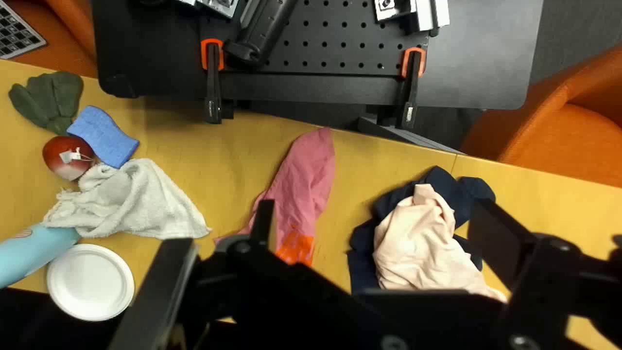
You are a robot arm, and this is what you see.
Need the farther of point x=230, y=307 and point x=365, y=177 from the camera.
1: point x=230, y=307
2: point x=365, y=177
2
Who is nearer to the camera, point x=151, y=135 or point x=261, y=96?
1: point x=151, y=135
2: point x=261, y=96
2
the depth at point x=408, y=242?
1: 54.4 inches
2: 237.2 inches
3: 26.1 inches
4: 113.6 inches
3
